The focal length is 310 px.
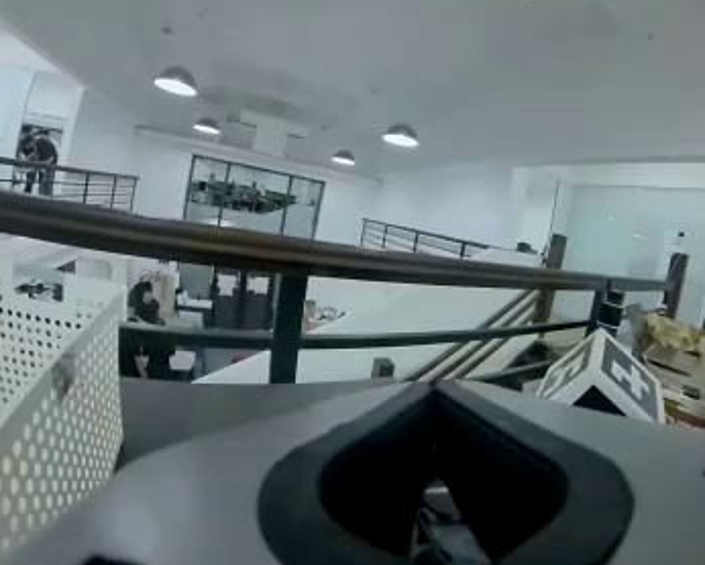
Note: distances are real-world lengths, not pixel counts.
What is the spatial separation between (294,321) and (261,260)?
0.16 m

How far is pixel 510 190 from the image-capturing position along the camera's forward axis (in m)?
3.83

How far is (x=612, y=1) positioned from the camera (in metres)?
1.35

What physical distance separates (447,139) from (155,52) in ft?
16.11

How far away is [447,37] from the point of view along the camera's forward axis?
2687mm

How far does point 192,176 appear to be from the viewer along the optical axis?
6344mm

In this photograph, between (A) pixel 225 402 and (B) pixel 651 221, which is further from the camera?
(B) pixel 651 221

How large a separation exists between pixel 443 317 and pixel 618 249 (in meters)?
3.14

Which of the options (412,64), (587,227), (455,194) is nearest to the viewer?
(412,64)

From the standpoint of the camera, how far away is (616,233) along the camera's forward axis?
11.157ft

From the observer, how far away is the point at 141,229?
21.03 inches

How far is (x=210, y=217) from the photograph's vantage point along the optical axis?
663.5 centimetres

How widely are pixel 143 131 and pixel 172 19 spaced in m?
3.66

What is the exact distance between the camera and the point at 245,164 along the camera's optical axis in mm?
6373

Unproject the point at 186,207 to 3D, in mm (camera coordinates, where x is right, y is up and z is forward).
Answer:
(-3711, 1527, 6521)

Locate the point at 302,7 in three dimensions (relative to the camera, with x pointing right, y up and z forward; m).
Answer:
(-0.739, 3.060, 2.715)

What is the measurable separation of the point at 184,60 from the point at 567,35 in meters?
5.54

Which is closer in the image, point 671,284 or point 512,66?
point 671,284

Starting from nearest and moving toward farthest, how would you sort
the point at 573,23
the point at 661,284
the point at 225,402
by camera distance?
the point at 225,402 → the point at 661,284 → the point at 573,23

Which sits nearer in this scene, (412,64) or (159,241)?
(159,241)

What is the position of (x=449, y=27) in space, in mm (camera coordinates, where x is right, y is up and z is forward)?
(947, 2766, 2521)

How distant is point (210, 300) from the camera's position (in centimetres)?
766.0

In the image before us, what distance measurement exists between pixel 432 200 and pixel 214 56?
4415 millimetres
